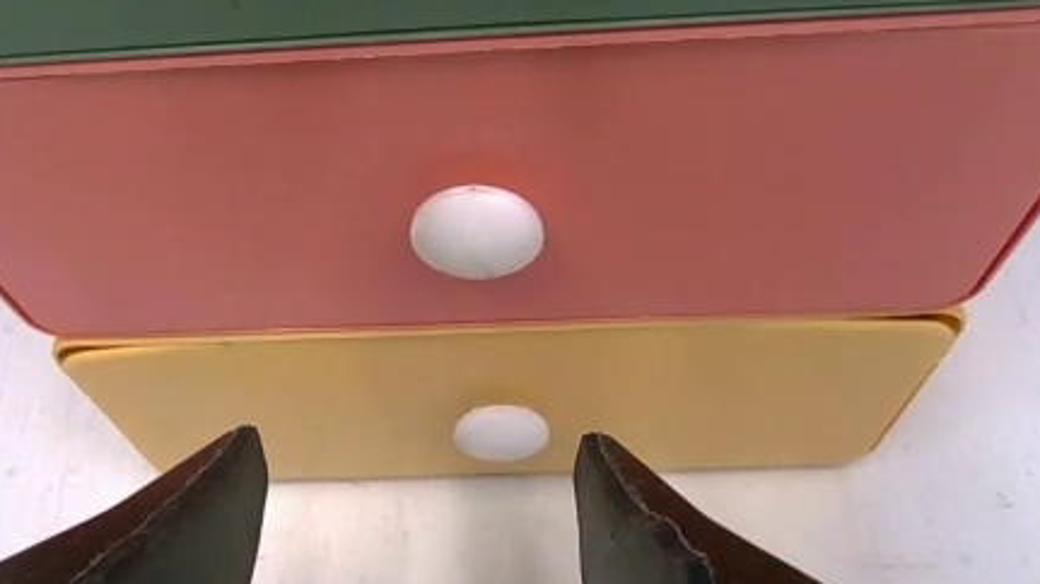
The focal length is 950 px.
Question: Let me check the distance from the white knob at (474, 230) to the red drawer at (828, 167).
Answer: 5 centimetres.

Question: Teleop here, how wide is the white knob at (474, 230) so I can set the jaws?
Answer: 2 centimetres.

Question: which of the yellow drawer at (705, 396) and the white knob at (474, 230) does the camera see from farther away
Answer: The yellow drawer.

